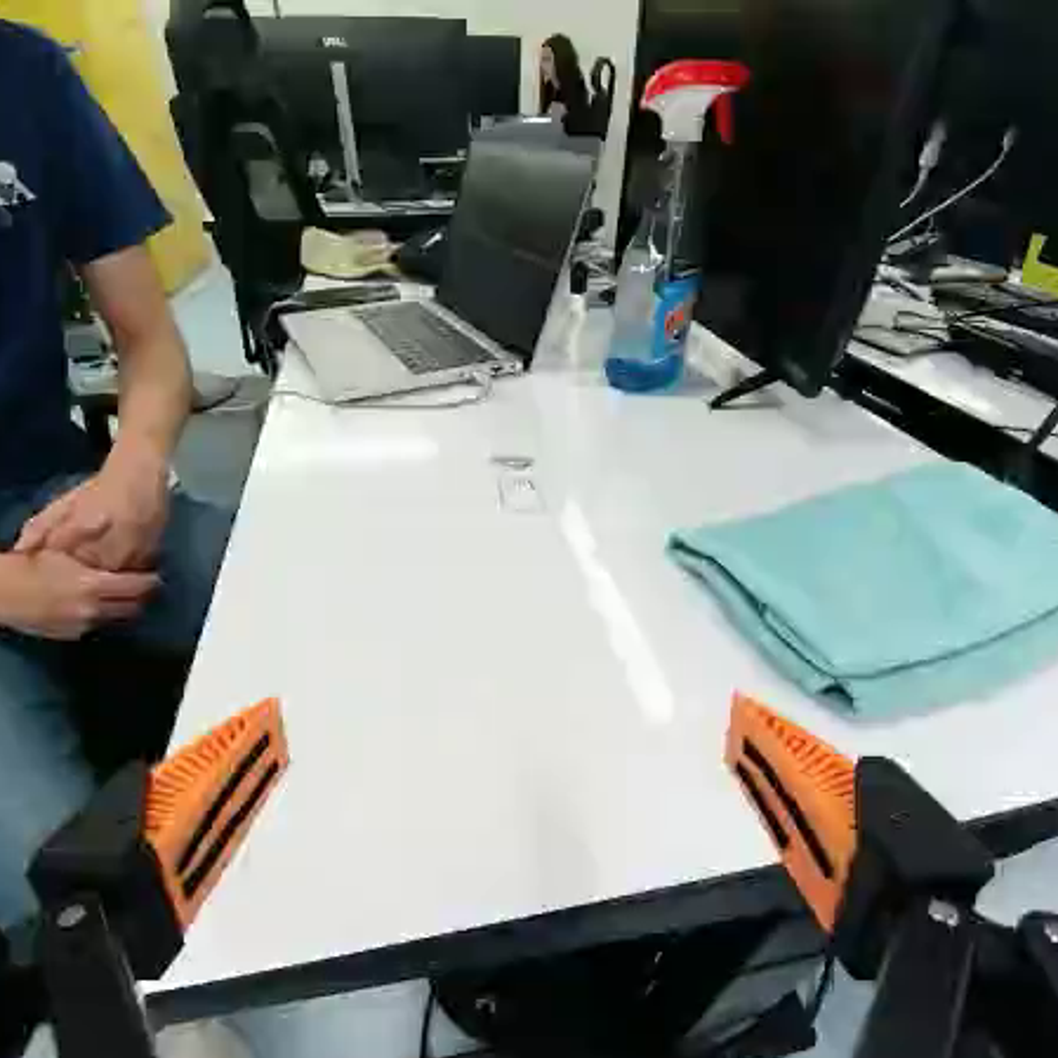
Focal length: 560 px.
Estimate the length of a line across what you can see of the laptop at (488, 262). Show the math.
Actual size ≈ 35.1 cm
Opposite edges: (342, 402), (595, 162)
Apparent size = √((595 − 342)² + (402 − 162)²) = 349 px
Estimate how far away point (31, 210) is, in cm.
47.2
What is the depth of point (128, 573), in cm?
47.2
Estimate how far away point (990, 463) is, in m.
0.51
